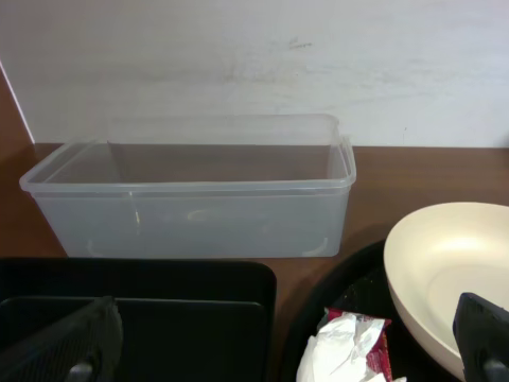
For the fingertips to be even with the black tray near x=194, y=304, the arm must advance 16.1 cm.
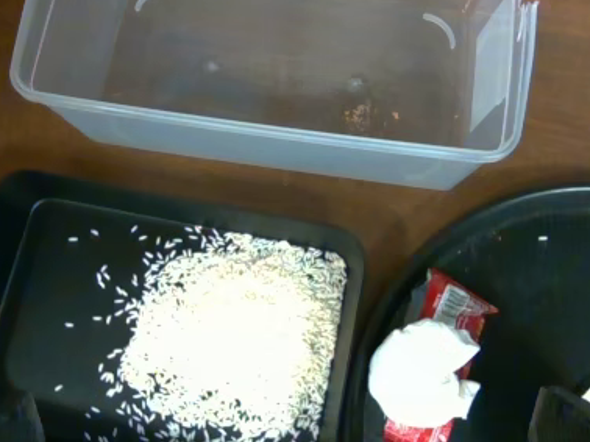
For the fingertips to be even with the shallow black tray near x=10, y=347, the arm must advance 22.7 cm.
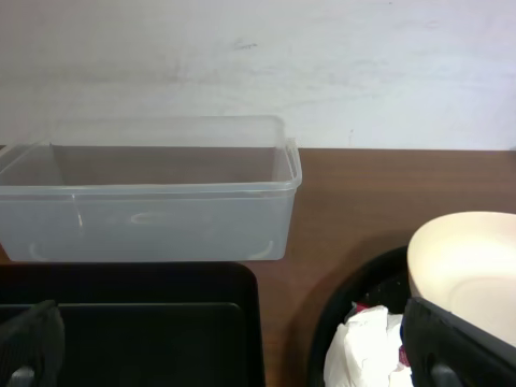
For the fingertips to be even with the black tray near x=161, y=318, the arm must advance 14.9 cm.
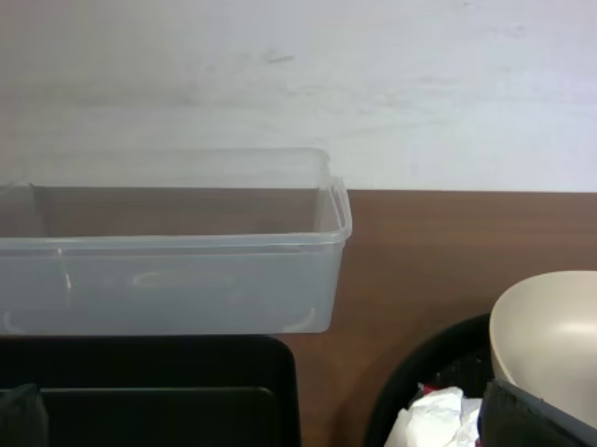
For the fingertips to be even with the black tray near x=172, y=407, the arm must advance 14.9 cm.
